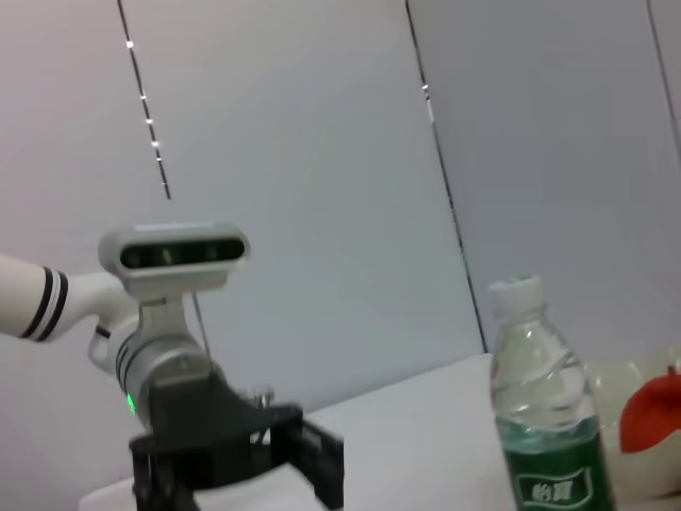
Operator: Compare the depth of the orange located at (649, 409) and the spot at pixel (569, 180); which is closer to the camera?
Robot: The nearer one is the orange located at (649, 409).
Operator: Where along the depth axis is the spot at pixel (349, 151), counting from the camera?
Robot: Maybe 93.9 cm.
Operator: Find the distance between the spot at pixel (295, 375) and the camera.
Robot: Roughly 91.3 cm.
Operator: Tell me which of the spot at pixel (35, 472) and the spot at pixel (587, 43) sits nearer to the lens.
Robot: That would be the spot at pixel (587, 43).
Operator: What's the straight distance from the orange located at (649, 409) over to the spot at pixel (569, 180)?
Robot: Roughly 35.3 cm.
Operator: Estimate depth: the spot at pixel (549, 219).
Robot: It's roughly 80.3 cm from the lens.
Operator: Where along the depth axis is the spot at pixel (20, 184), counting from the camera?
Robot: Its depth is about 79.7 cm.
